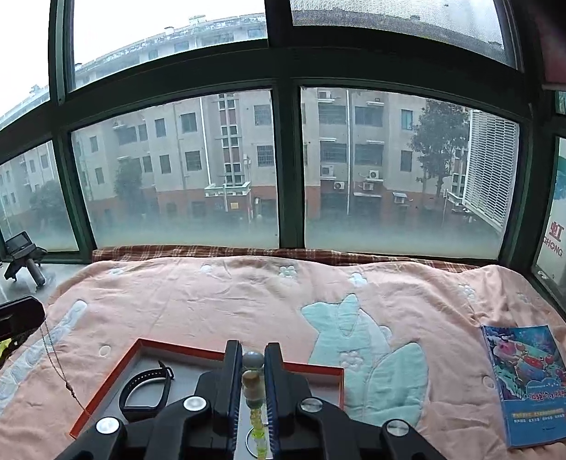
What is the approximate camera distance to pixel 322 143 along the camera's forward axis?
57.4 centimetres

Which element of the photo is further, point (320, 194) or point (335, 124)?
point (320, 194)

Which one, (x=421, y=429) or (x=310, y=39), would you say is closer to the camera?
(x=421, y=429)

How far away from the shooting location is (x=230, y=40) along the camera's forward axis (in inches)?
19.83

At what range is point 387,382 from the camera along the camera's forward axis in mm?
317

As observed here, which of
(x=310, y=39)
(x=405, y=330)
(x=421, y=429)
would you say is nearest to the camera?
(x=421, y=429)

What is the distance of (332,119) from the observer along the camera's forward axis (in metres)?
0.553

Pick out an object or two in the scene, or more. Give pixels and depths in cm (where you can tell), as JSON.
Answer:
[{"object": "thin metal ring", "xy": [249, 437]}, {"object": "black wristband", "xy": [144, 390], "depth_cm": 30.0}, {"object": "blue book", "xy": [532, 383]}]

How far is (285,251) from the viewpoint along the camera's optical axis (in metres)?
0.626

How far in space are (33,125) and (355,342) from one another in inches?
38.67

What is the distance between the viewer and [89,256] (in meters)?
0.700

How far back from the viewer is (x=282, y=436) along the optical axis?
0.064 m

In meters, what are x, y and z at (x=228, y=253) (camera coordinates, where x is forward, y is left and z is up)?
(0.651, 0.128, -0.055)

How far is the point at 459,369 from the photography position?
0.319 metres

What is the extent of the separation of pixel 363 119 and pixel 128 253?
66.8cm

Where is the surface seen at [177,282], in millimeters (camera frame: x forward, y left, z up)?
(553, 219, -107)

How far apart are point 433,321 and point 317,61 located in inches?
20.18

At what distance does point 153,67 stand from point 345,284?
629mm
